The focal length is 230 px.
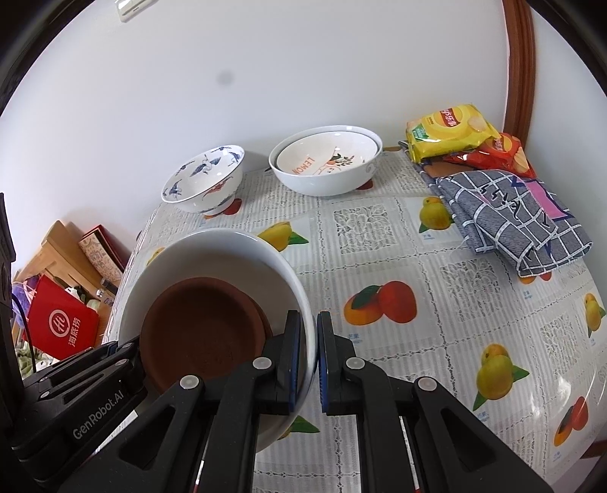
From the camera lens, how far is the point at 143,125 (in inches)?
14.63

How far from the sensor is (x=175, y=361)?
10.4 centimetres

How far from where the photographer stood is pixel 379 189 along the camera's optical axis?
36.9cm

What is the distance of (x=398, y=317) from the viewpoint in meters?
0.238

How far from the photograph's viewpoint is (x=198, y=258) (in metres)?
0.134

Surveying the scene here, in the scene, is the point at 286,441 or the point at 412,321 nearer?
the point at 286,441

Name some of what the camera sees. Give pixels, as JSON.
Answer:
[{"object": "checked cloth", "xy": [508, 212]}]

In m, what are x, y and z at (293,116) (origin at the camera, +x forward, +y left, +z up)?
(0.417, 0.030, 0.290)

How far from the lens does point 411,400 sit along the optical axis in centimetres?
6.2

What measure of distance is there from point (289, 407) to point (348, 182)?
316 millimetres

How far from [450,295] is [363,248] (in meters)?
0.129

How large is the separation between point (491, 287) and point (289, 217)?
312mm

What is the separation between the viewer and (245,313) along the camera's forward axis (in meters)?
0.112

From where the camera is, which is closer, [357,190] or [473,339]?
[473,339]

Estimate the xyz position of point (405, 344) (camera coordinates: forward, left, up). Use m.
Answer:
(0.218, -0.101, -0.089)

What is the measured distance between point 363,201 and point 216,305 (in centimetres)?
29.5

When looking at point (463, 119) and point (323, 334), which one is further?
point (463, 119)

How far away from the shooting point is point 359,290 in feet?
0.880
